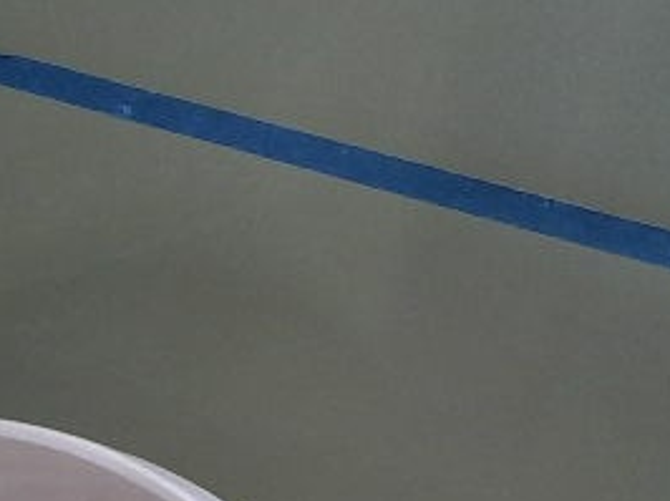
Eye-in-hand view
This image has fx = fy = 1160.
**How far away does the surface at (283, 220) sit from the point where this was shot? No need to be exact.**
Estimated at 34 cm.

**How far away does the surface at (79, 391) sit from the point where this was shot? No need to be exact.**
Estimated at 35 cm.

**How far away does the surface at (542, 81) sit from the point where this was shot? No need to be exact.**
Estimated at 33 cm.

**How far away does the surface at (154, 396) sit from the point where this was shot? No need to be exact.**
Estimated at 35 cm.

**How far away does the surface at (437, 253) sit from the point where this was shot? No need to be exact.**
Estimated at 33 cm.

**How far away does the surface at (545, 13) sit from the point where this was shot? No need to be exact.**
Estimated at 33 cm.

